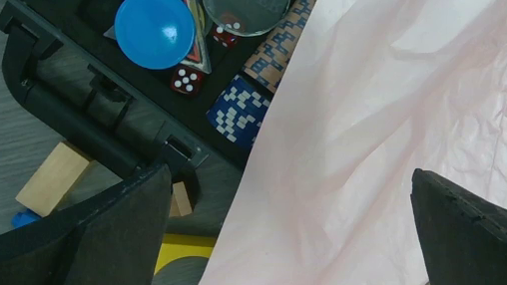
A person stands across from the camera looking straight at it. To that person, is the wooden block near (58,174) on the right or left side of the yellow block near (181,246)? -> Right
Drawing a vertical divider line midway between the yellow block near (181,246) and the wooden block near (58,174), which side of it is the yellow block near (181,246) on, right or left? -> Right
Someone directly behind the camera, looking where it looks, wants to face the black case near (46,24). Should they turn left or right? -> Left
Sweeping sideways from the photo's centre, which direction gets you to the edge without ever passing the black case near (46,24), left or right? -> Right
